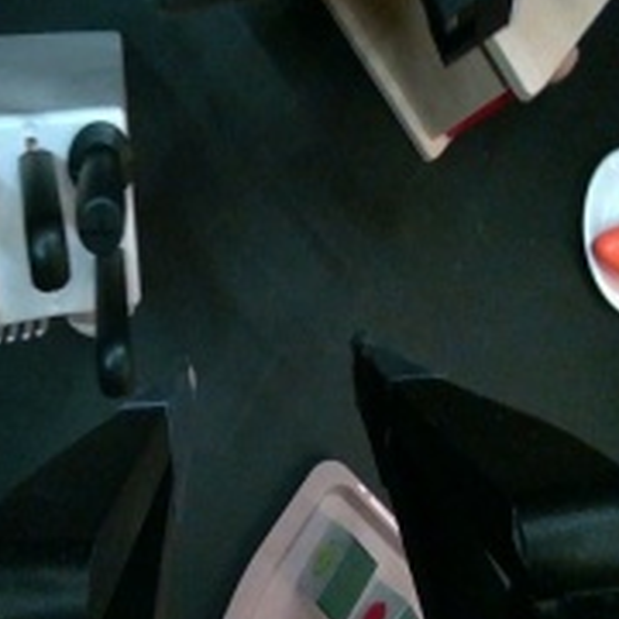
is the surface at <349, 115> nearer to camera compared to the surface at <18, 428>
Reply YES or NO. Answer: NO
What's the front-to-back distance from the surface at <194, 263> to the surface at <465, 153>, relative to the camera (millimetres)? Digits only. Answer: 66
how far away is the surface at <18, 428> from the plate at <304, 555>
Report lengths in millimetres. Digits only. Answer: 179
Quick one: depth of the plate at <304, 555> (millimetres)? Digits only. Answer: 337
